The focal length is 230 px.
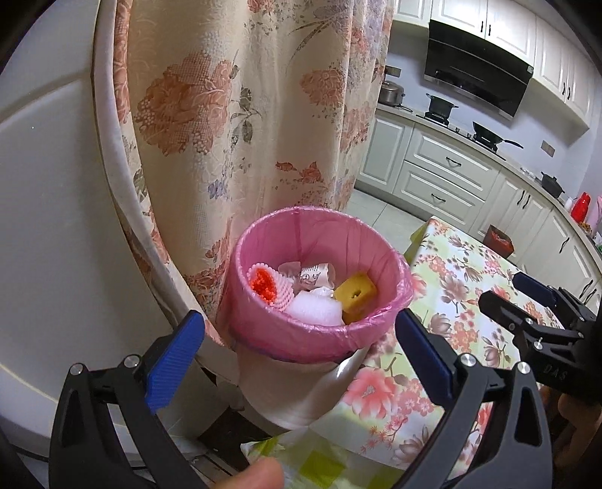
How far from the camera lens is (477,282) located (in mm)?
410

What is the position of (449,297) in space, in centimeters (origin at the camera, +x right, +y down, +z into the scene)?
(28.7, 9.5, 37.2)

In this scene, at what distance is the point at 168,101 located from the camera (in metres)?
0.138

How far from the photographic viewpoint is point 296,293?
1.409ft

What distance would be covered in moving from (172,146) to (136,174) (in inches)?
1.60

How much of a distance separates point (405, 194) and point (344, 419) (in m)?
1.802

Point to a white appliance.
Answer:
(45,226)

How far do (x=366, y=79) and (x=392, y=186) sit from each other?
1.455 meters

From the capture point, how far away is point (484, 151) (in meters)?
1.139

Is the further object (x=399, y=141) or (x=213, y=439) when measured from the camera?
(x=399, y=141)

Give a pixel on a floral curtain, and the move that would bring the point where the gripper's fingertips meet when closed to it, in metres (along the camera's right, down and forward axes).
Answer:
(226, 132), offset (-0.074, -0.152, 0.077)

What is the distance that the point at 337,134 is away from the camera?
35.7cm

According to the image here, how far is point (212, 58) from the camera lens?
13.2 centimetres

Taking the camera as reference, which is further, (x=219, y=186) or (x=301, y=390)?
(x=301, y=390)

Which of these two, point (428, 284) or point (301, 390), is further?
point (428, 284)

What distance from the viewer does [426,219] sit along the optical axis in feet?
5.614

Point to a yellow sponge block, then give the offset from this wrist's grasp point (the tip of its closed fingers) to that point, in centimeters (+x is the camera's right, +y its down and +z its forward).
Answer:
(356,292), offset (9.5, 4.0, 24.7)

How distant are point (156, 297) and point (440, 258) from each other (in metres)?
0.532

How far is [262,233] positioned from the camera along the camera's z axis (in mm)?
364

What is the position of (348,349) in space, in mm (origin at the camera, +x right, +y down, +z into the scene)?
(56, 116, 244)

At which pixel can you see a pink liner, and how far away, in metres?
[263,331], 0.251 metres
